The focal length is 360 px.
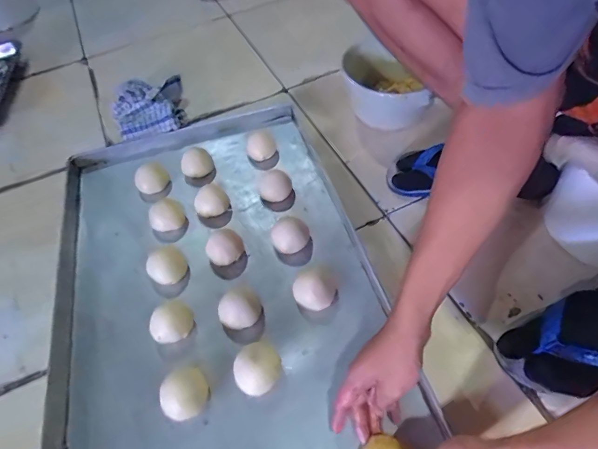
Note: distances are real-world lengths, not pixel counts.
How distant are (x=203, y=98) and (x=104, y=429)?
3.710 feet

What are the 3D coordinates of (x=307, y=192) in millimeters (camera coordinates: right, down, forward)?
(15, -57, 646)

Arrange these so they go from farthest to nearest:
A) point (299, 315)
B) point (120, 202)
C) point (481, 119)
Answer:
point (120, 202), point (299, 315), point (481, 119)

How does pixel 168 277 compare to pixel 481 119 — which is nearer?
pixel 481 119

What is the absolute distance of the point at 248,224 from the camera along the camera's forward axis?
0.609 m

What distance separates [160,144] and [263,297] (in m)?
0.404

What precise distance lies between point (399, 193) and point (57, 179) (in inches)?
26.40

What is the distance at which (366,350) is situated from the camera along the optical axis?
1.282 feet

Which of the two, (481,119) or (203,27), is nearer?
(481,119)

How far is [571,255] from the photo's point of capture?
526 mm

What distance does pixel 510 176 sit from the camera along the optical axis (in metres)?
0.334

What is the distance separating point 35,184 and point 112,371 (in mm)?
427

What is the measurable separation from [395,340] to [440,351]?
14.9 centimetres

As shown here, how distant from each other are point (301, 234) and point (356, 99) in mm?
288

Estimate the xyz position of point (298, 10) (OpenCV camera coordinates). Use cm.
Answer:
(-0.3, -67.1, 113.7)

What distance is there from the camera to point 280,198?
640mm

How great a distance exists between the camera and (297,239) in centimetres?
56.3

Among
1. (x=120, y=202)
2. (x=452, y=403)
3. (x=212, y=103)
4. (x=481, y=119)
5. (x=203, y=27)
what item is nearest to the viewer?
(x=481, y=119)

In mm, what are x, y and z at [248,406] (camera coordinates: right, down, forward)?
(-63, 227, 454)

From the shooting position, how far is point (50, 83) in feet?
3.180

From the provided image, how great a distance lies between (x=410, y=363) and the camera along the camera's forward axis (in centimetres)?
36.4

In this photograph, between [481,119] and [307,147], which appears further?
[307,147]

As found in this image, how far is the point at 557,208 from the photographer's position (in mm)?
540
